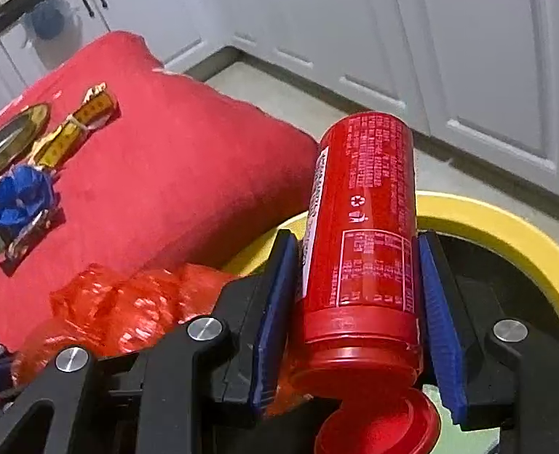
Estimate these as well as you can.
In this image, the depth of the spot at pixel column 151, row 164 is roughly 360 mm.
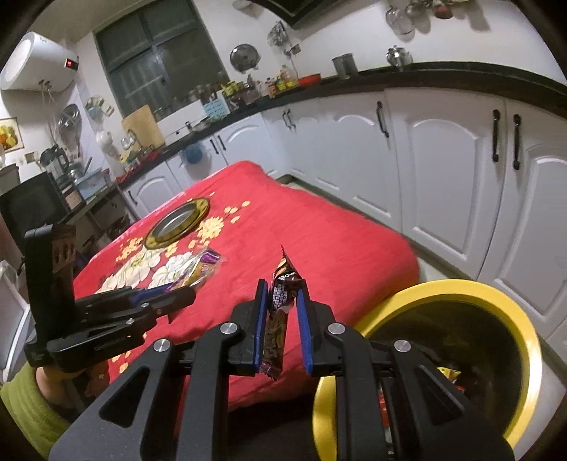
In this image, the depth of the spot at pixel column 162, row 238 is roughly 440 mm.
